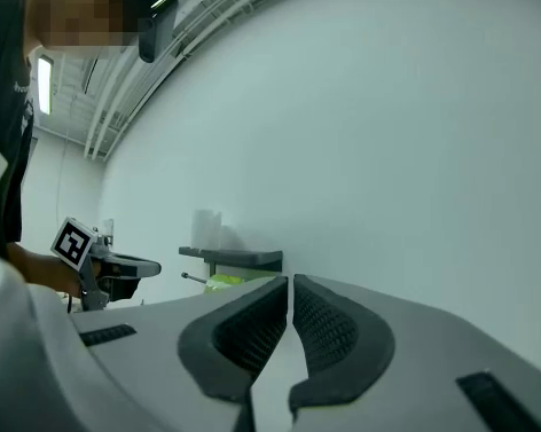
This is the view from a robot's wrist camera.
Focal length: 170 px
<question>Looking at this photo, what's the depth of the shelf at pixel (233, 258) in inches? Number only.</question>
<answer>14.0</answer>
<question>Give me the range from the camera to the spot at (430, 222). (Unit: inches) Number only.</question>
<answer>9.4</answer>
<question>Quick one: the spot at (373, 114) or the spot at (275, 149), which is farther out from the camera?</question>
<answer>spot at (275, 149)</answer>
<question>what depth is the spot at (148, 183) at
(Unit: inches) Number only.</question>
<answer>37.7</answer>
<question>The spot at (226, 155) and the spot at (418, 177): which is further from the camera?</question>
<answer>spot at (226, 155)</answer>
